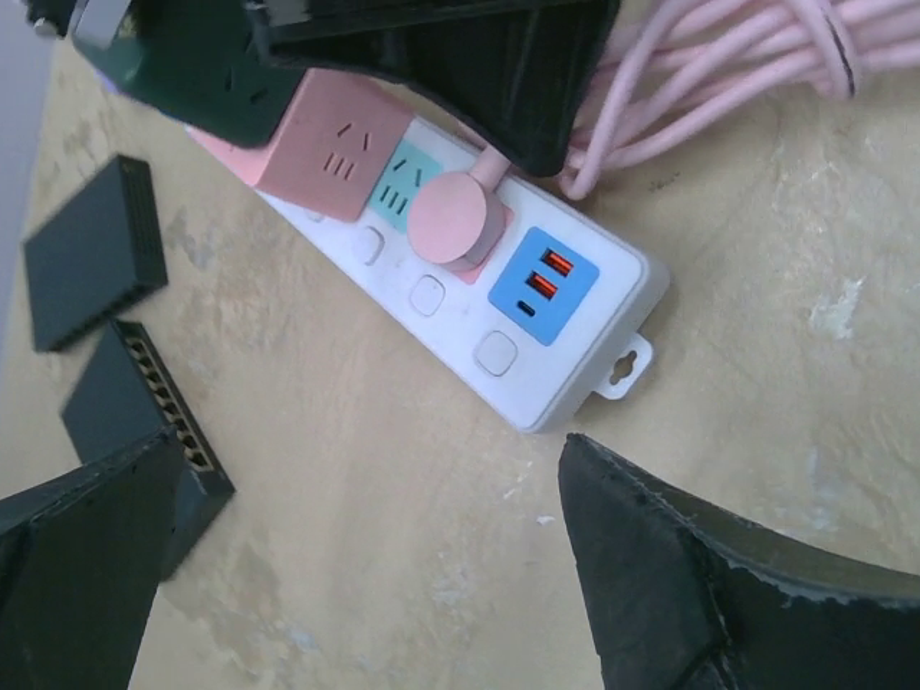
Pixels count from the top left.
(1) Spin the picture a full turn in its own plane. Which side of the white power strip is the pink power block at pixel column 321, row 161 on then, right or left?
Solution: Left
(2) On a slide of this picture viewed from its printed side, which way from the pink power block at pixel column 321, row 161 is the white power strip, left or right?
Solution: Right
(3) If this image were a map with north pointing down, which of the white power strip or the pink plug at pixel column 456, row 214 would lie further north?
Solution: The white power strip
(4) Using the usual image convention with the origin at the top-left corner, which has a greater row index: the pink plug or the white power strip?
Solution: The white power strip
